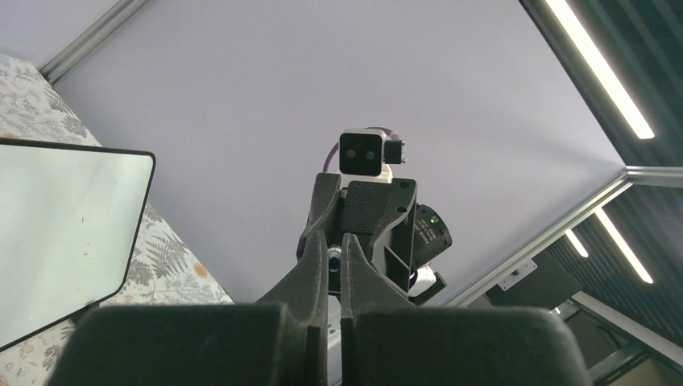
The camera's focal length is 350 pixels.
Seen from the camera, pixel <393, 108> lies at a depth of 82.4 cm.
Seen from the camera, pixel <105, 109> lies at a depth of 81.5 cm.
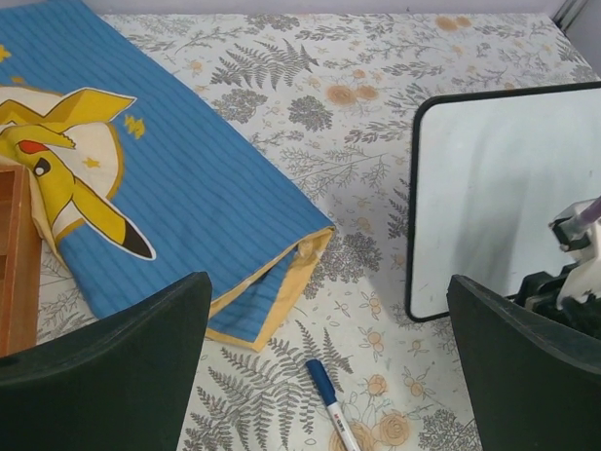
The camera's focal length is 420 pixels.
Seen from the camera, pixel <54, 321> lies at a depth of 37.0 cm.
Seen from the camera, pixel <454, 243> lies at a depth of 36.8 cm.
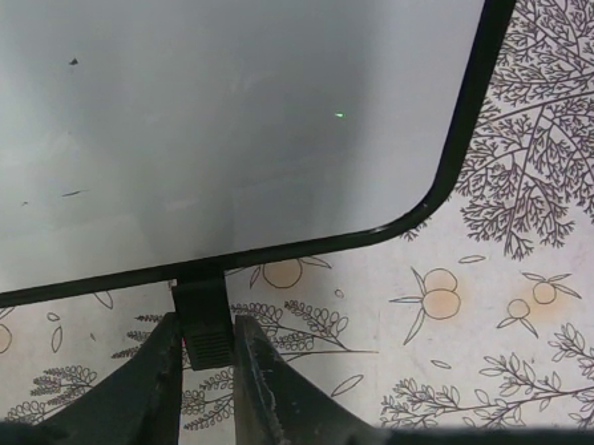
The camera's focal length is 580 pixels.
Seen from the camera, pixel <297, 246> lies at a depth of 14.3 cm.
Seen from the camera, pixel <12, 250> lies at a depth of 12.4 cm.
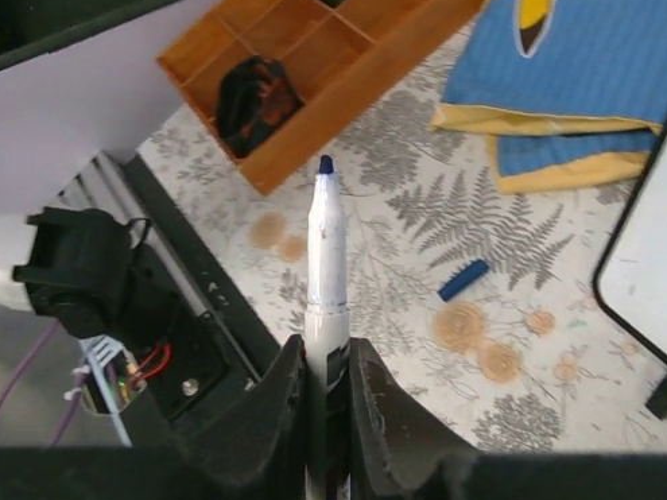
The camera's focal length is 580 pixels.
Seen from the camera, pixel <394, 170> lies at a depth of 52.3 cm.
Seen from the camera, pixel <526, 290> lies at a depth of 41.5 cm.
